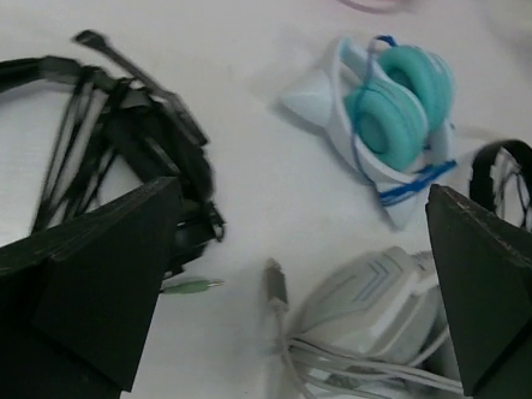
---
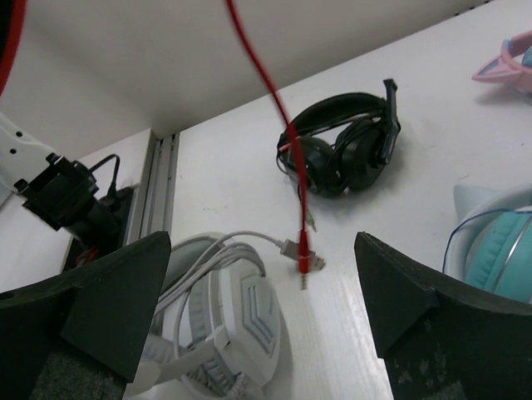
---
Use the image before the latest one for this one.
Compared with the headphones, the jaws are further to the left in the image.
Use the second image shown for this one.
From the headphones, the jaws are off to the left as seen in the photo.
